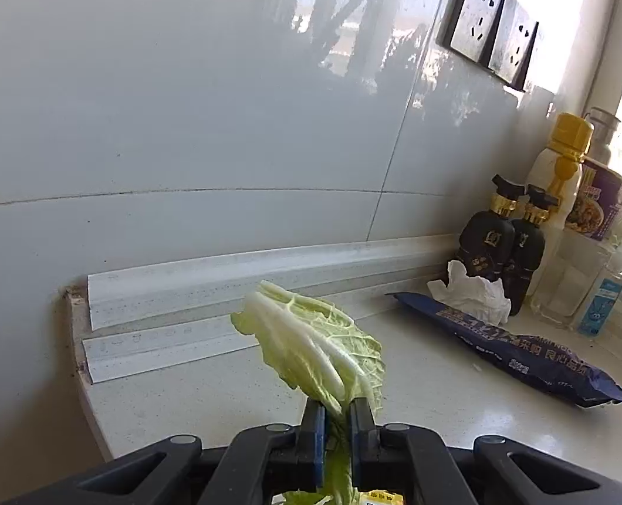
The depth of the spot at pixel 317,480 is 85 millimetres.
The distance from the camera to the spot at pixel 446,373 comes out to 316 millimetres.
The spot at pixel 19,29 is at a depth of 132 millimetres.
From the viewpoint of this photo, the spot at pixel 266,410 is 240 millimetres away.
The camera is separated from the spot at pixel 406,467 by 81 millimetres.
